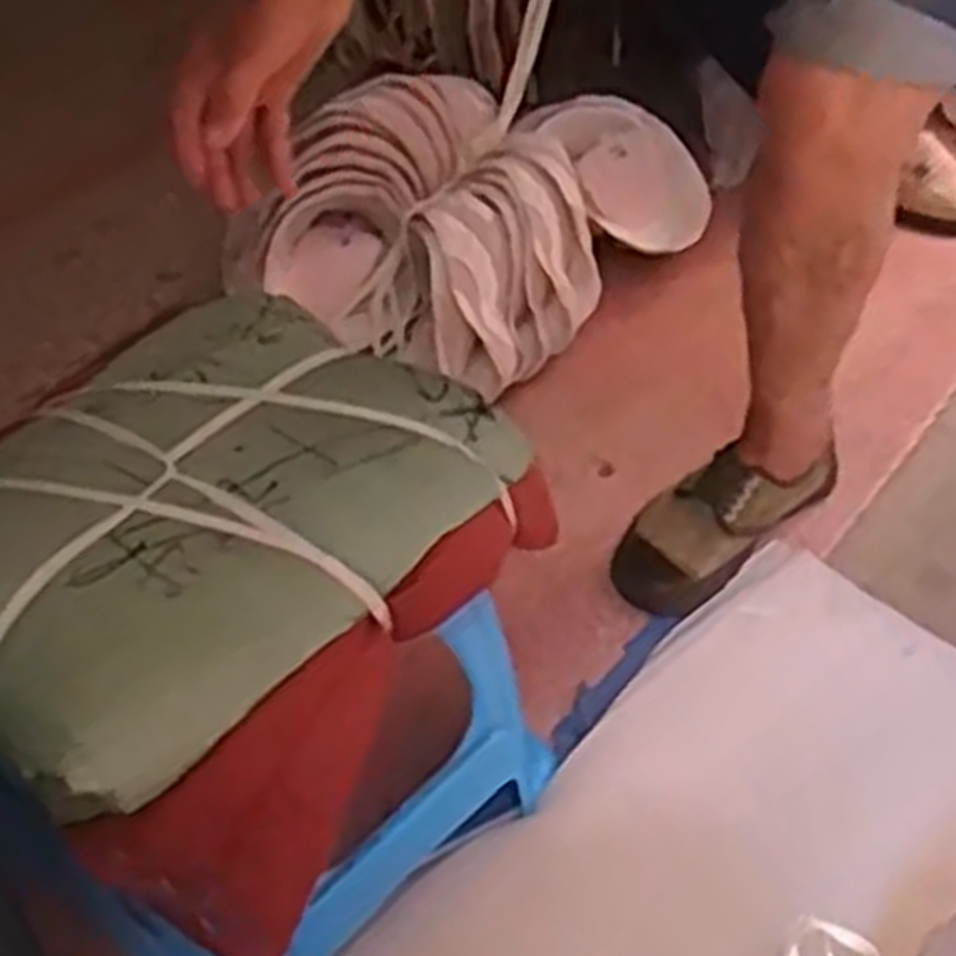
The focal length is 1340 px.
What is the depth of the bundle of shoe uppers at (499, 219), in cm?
141.7
